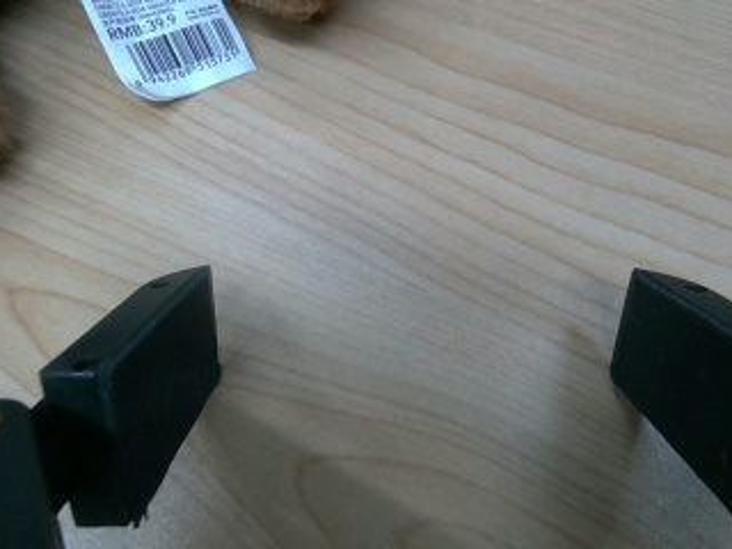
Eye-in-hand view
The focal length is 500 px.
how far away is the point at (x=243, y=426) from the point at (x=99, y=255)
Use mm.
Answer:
It comes to 54mm.
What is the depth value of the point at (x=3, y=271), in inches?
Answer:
The point at (x=3, y=271) sits about 4.4in away.
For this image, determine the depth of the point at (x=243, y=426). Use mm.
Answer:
Around 97mm.
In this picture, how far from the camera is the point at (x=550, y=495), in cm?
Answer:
Roughly 9.0cm.
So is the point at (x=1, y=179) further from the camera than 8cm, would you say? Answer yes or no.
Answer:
Yes
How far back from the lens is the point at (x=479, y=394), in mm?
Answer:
99mm from the camera.
